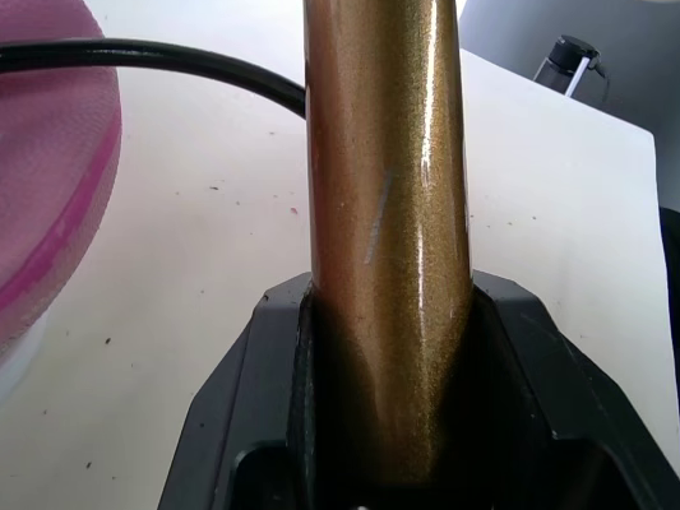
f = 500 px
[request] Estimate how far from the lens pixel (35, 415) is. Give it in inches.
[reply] 6.0
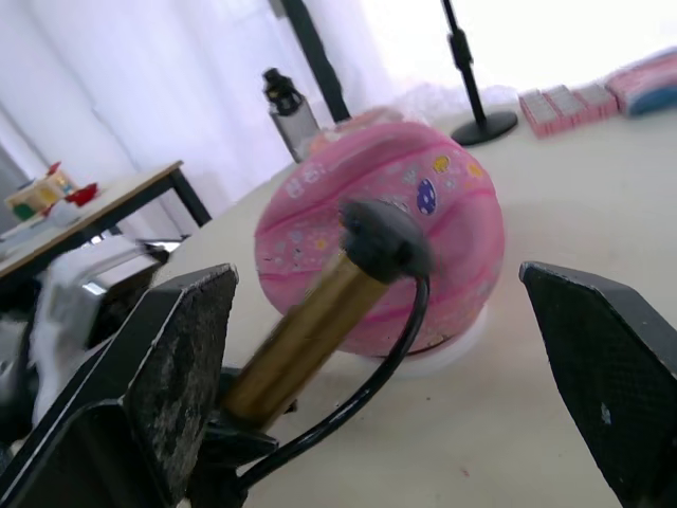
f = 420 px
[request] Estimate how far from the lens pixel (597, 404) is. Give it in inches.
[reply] 3.0
